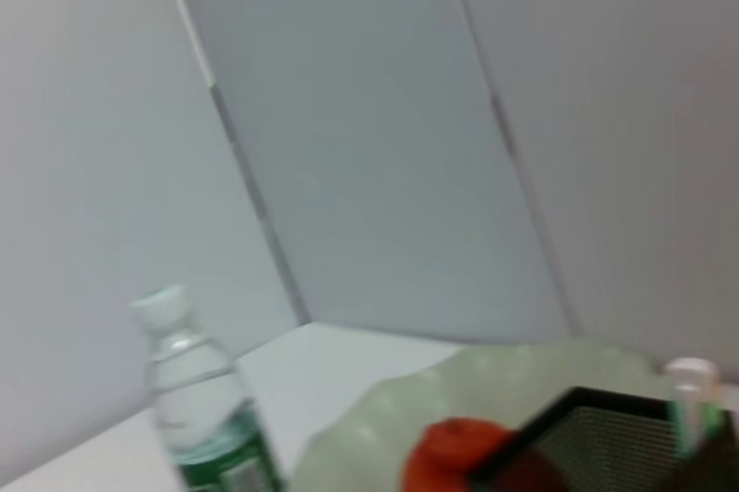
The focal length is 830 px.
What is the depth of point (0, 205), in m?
0.844
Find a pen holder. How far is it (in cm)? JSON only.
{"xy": [596, 456], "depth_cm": 35.6}
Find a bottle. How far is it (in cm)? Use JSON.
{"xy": [200, 400], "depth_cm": 49.4}
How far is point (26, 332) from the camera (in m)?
0.853
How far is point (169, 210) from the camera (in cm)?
92.6
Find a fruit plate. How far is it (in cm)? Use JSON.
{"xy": [347, 473], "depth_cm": 52.1}
